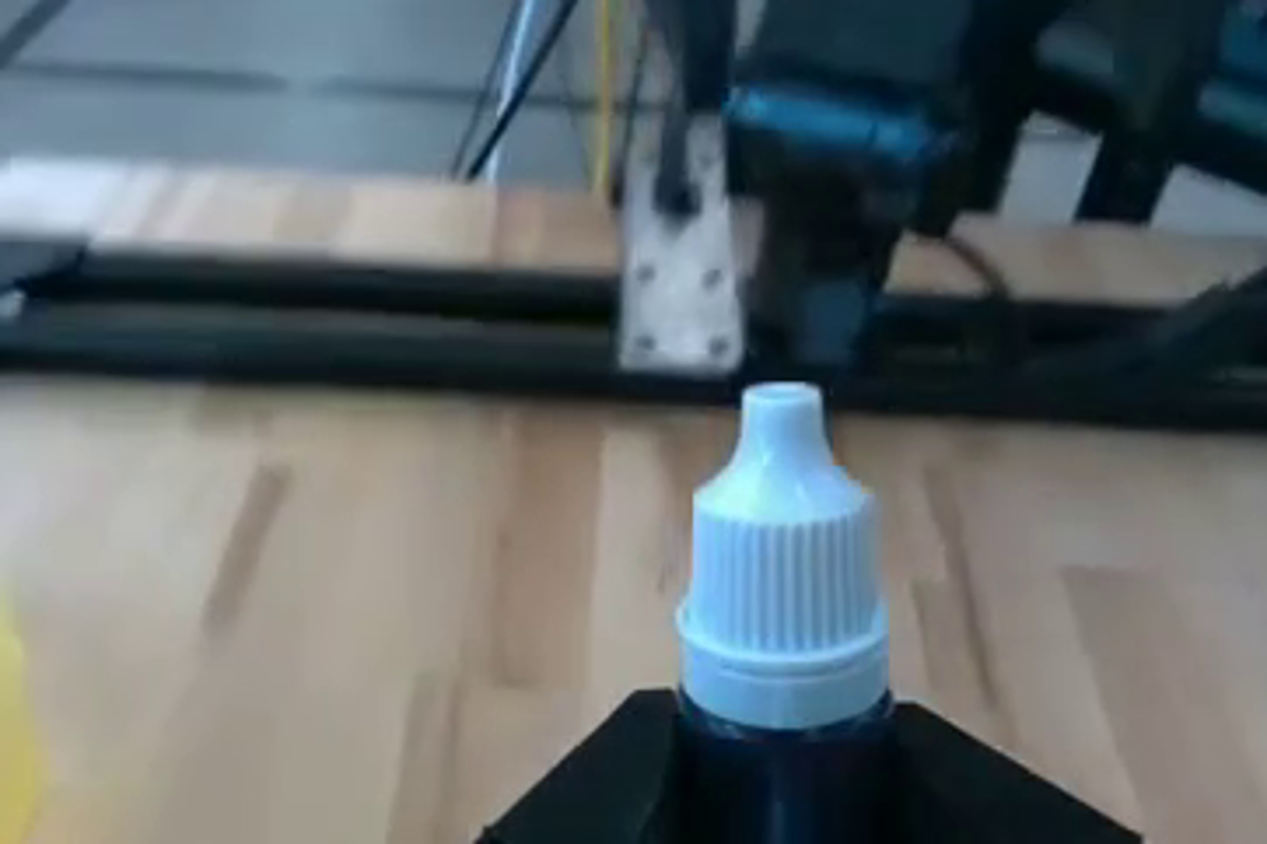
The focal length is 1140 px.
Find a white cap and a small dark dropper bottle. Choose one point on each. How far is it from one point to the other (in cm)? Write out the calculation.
White cap: at (778, 565), depth ≈ 8.4 cm
Small dark dropper bottle: at (778, 765), depth ≈ 8.7 cm
Offset across the image ≈ 1.5 cm
Depth offset = 8.7 - 8.4 = 0.3 cm
Total distance = √(offset across the image² + depth offset²) = √(1.5² + 0.3²) = 1.5 cm
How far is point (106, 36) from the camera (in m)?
2.668
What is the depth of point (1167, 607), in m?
0.418
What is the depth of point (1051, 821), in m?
0.078
